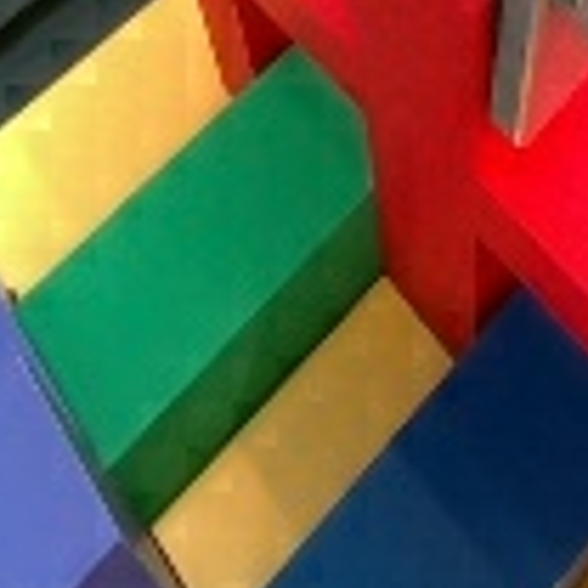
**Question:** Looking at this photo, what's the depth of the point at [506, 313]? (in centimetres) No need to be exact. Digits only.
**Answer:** 18

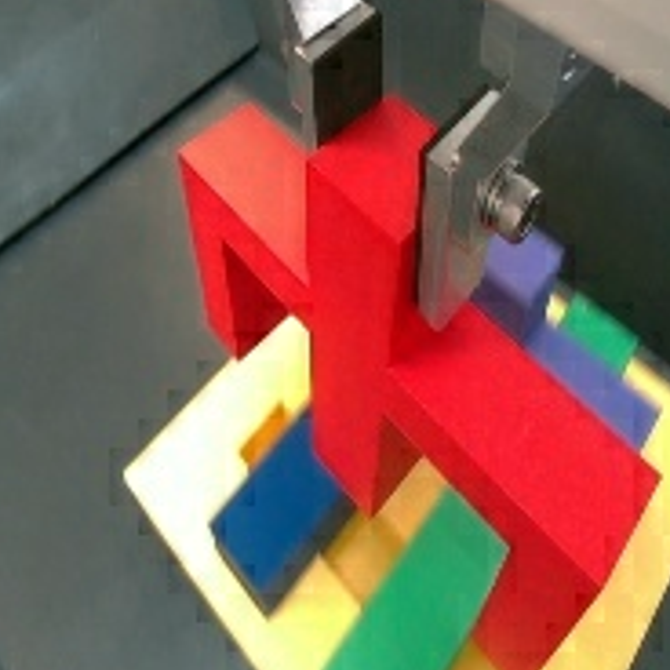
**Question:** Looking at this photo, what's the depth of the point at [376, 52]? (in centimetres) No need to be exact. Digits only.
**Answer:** 14

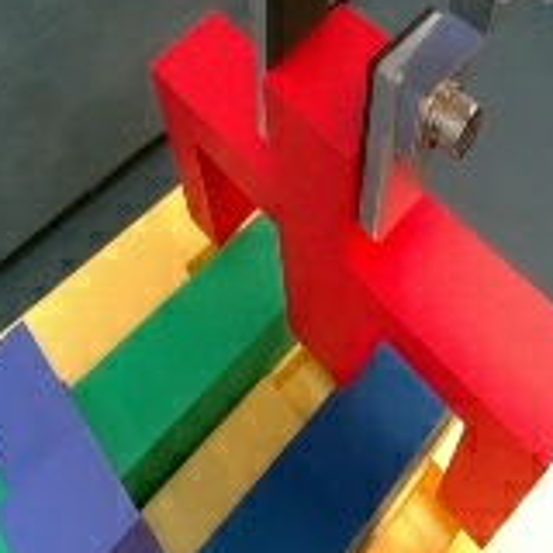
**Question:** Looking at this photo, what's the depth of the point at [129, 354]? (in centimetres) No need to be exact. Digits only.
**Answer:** 23

